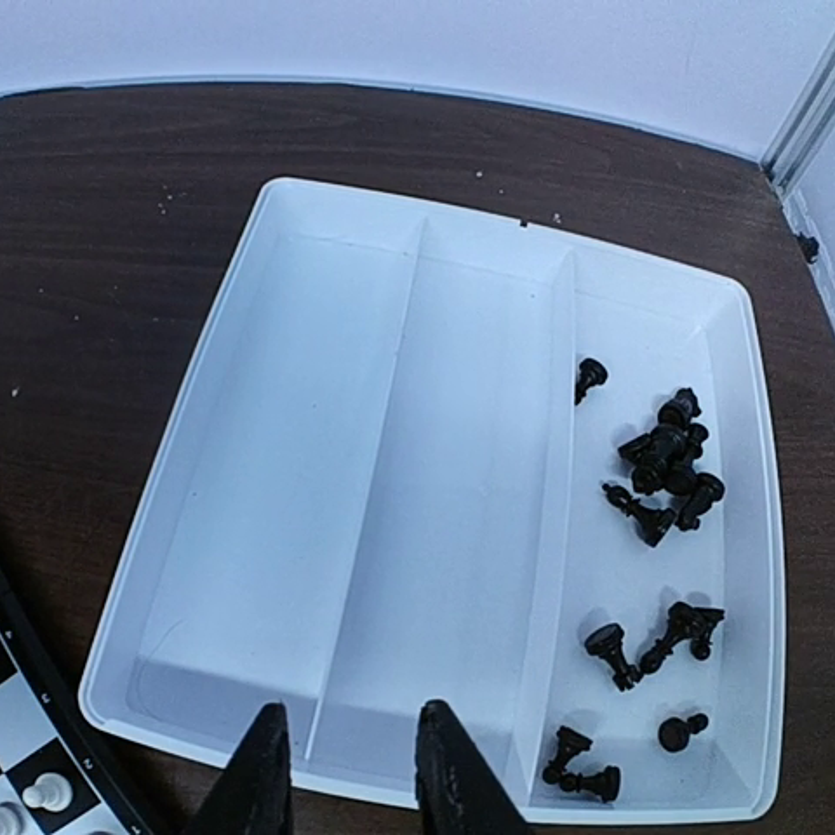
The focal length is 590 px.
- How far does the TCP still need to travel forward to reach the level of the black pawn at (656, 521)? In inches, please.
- About 5.3 in along the axis.
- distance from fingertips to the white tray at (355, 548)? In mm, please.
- Something like 151 mm.
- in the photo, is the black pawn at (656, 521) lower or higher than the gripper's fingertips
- In the photo, the black pawn at (656, 521) appears higher than the gripper's fingertips.
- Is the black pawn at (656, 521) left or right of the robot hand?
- Right!
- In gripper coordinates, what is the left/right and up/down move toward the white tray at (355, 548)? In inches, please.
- It's 0.1 in to the right and 2.5 in down in the gripper's frame.
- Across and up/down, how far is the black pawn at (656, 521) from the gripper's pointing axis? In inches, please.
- To center the black pawn at (656, 521) on the tool axis, the gripper moves 5.4 in to the right and 2.1 in down.
